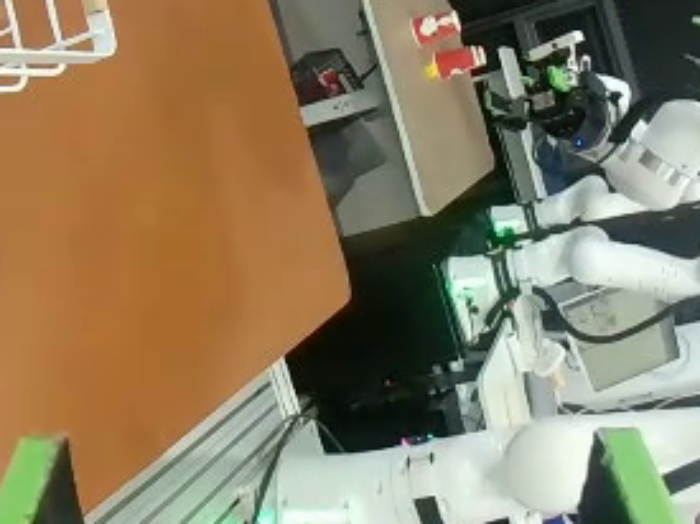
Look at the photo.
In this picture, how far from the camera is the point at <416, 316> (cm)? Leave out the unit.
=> 212.0
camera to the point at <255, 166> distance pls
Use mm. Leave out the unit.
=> 1038
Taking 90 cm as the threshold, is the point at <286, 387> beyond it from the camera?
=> Yes
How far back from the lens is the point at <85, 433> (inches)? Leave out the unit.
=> 25.1
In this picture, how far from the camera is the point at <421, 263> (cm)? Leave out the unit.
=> 207.9
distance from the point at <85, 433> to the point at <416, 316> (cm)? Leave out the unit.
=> 152.0
